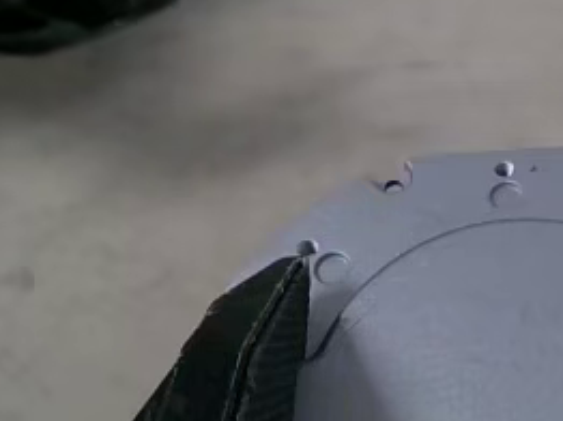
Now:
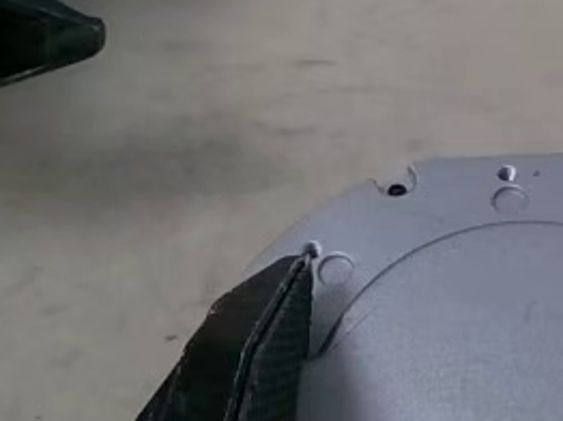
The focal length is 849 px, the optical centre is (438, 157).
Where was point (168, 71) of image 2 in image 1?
[266, 53]
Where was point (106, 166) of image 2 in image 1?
[211, 138]
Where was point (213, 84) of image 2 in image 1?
[306, 63]
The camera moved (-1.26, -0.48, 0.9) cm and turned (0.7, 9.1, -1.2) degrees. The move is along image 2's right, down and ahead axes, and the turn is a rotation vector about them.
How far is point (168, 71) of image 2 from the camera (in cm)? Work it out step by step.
In image 1: (266, 53)
Lens distortion: small
Corrected for the turn = (266, 53) rotated by (-0.7, -9.1, 1.2) degrees = (122, 54)
Parallax in x = 122 - 168 = -46 px
Pixels from centre = 122 - 438 = -316 px
Depth = (focal length · move right - pixels from centre · move ahead) / parallax = (849 · (-1.26) - (-316) · 0.9) / (-46) = (-1069.74 - (-284.4)) / (-46) = -785.34 / (-46) = 17.1 cm
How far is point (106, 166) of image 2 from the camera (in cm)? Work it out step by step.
In image 1: (211, 138)
Lens distortion: small
Corrected for the turn = (211, 138) rotated by (-0.7, -9.1, 1.2) degrees = (59, 141)
Parallax in x = 59 - 106 = -47 px
Pixels from centre = 59 - 438 = -379 px
Depth = (focal length · move right - pixels from centre · move ahead) / parallax = (849 · (-1.26) - (-379) · 0.9) / (-47) = (-1069.74 - (-341.1)) / (-47) = -728.64 / (-47) = 15.5 cm
